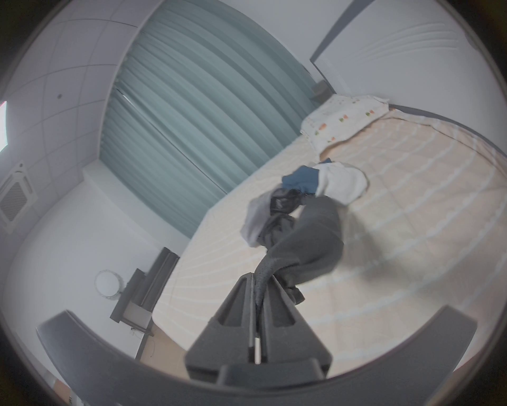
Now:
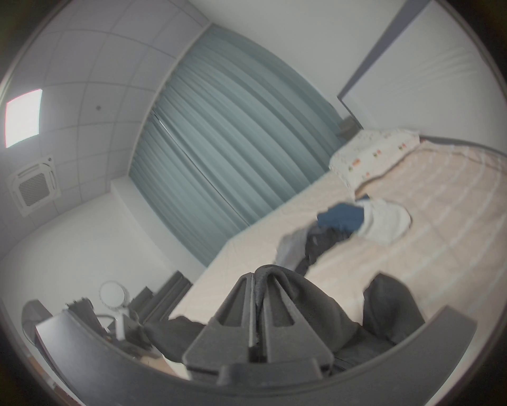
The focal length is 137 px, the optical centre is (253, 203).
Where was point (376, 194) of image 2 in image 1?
[339, 158]
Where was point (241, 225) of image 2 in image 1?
[219, 194]
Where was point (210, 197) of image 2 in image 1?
[184, 169]
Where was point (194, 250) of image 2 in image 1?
[177, 224]
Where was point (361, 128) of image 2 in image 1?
[334, 92]
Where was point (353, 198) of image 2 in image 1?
[317, 162]
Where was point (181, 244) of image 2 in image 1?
[164, 220]
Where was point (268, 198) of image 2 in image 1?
[243, 165]
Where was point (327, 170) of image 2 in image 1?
[299, 134]
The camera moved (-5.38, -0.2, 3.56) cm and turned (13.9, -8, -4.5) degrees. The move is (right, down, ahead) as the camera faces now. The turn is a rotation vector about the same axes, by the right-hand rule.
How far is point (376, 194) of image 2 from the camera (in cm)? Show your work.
In image 1: (339, 158)
Lens distortion: too large to triangulate
Estimated depth ≈ 42.0 cm
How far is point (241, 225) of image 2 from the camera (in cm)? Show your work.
In image 1: (219, 194)
Lens distortion: small
With the camera's turn undone = (219, 194) rotated by (-13.9, 8, 4.5) degrees = (238, 225)
Shift in x = 238 - 241 = -3 px, too small to triangulate
Estimated depth ≈ 196.0 cm
